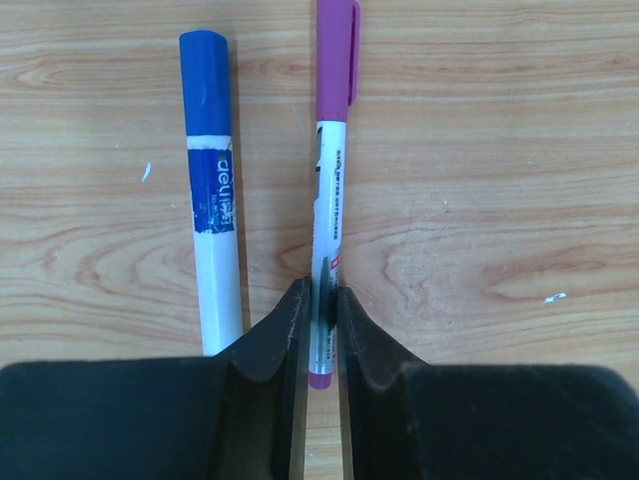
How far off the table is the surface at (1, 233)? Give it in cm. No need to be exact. 0
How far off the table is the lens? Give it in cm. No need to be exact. 15
